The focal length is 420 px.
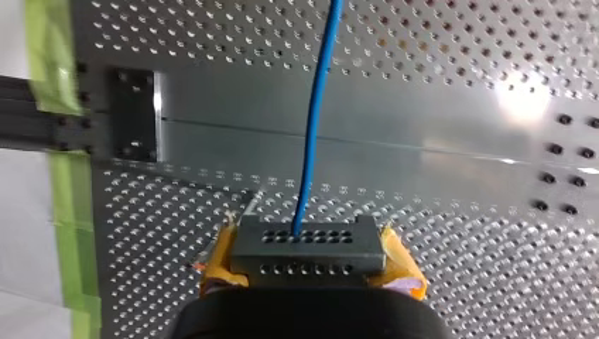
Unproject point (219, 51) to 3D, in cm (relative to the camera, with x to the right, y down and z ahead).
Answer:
(-8.4, -13.3, 43.7)

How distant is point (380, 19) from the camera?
1.352 ft

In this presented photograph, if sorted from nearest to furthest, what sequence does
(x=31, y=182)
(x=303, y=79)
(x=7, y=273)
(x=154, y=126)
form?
(x=303, y=79) → (x=154, y=126) → (x=31, y=182) → (x=7, y=273)

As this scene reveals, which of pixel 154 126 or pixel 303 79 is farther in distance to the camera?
pixel 154 126

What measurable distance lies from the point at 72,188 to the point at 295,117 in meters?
0.280

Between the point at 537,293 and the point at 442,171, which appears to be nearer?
the point at 442,171

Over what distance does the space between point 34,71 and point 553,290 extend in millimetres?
617

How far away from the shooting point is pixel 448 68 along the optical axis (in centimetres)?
41.9

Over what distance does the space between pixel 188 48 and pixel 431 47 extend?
24.4cm

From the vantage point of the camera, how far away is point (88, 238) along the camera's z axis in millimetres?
523

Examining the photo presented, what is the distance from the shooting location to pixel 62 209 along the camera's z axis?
0.515m

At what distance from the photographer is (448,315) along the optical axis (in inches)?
19.69

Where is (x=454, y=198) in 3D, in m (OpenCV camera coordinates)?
(0.164, 0.018, 0.458)

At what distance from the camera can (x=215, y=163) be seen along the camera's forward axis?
1.561 feet

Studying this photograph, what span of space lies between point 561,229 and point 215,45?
41.2 centimetres

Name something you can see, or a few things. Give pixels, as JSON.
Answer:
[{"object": "connector", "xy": [308, 239]}]

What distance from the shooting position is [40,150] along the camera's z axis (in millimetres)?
496

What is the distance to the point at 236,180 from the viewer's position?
47.9cm
